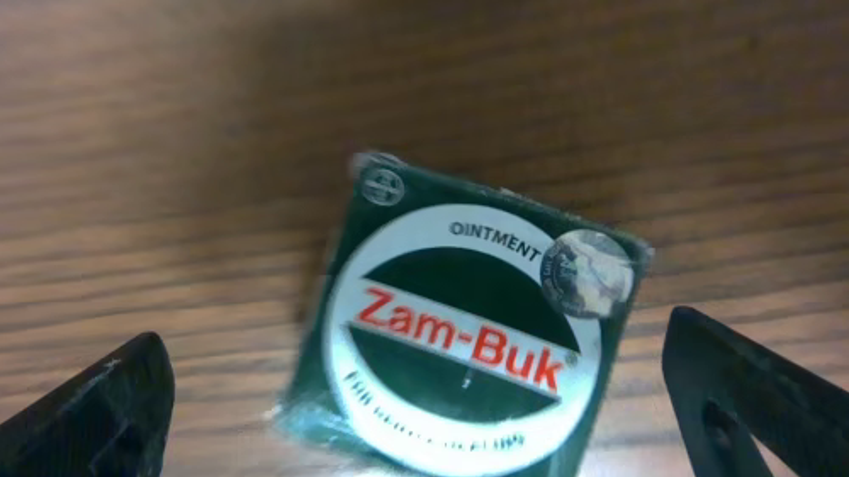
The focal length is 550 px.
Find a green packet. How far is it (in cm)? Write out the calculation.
Location: (462, 342)
Endpoints: (323, 290), (607, 378)
Apparent size = √((607 − 323)² + (378 − 290)²) = 297 px
Actual size ≈ 6.0 cm
Depth = focal length × actual size / apparent size = 550 × 6.0 / 297 = 11.1 cm
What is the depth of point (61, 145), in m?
0.149
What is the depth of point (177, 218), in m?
0.145
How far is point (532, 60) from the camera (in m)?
0.138
